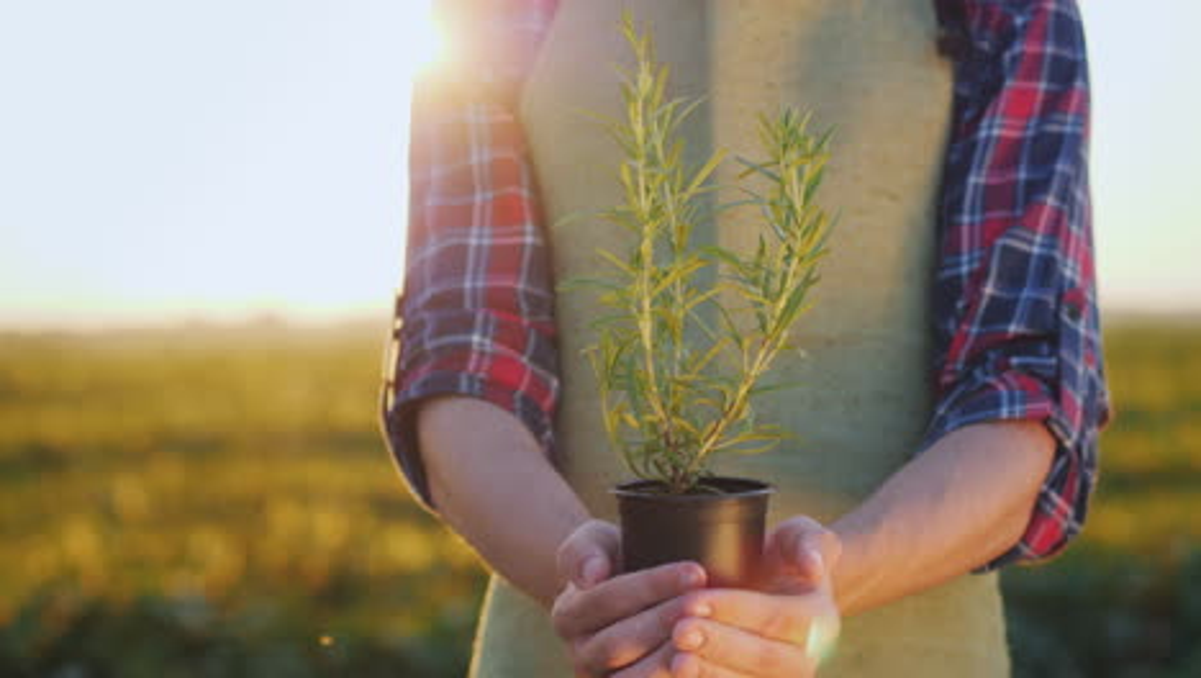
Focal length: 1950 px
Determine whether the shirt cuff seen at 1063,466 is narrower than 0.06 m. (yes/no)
no
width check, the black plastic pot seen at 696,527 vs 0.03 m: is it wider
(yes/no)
yes
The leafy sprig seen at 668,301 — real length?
It's about 0.245 m long.
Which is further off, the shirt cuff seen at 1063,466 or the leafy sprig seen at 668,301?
It would be the shirt cuff.
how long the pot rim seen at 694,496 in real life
I'd say 0.086 m.
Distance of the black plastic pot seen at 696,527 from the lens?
Estimated at 1.001 m.
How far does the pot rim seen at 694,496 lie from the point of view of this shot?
Roughly 0.985 m.
